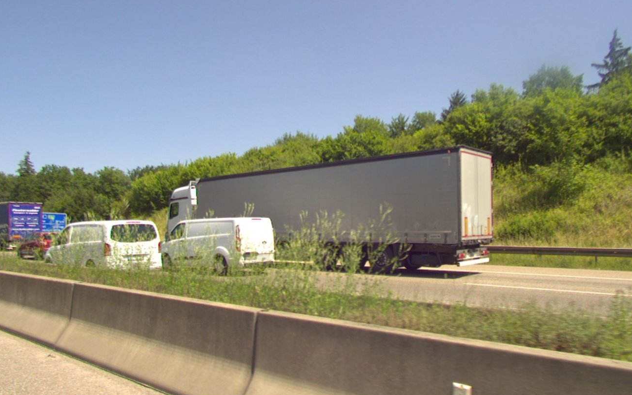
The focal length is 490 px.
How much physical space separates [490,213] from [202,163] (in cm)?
3739

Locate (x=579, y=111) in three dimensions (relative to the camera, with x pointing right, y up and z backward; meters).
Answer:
(14.68, 4.61, -27.61)

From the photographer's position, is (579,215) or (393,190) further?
(579,215)

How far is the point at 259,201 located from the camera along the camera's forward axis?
20663 mm

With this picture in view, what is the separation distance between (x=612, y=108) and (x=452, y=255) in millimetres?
17334

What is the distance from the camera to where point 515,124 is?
30.4 metres

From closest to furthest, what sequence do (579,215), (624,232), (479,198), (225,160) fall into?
(479,198) < (624,232) < (579,215) < (225,160)

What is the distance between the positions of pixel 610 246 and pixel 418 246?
10204mm

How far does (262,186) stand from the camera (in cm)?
2061

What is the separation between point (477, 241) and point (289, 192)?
793cm

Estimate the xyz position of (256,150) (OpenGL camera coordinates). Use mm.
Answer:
(-5708, 4339, -47055)

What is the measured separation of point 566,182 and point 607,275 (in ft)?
31.0

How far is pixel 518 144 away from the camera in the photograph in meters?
30.1

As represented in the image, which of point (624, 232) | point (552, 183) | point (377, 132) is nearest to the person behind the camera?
point (624, 232)

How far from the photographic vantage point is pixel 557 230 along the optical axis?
22567 mm

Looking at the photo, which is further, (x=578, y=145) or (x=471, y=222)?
(x=578, y=145)

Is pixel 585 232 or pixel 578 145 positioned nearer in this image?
pixel 585 232

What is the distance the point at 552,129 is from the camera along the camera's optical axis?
28.1 metres

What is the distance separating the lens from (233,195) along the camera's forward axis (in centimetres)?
2186

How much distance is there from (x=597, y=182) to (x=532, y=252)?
7782 millimetres

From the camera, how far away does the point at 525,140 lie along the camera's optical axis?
29.6 meters

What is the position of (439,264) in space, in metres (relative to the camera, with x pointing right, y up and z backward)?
(3.91, -2.06, -15.31)

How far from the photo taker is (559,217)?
23096 mm
